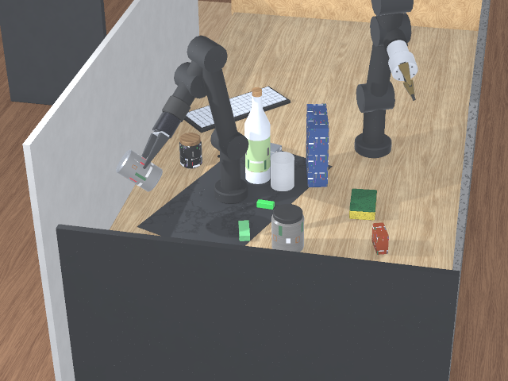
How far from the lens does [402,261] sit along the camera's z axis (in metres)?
3.115

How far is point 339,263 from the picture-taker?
2.737m

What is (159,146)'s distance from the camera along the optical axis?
3.109 meters

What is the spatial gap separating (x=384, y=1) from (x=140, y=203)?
0.918 m

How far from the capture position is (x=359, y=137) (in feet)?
11.875

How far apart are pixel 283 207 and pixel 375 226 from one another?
26.1 centimetres

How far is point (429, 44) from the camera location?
427.8 cm

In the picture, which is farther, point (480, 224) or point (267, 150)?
point (480, 224)

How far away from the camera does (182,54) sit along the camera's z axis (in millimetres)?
4429

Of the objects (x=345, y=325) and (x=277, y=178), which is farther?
(x=277, y=178)

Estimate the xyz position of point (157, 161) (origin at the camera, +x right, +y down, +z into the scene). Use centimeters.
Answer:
(-30.2, -9.1, 357.8)

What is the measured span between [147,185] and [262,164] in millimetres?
437

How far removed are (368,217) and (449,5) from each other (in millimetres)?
1381

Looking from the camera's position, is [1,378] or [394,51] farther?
[1,378]

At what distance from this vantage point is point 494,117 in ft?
16.880

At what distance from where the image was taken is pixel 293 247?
3.124 meters

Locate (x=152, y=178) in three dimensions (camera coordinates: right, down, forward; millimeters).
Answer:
(-279, -34, 3123)
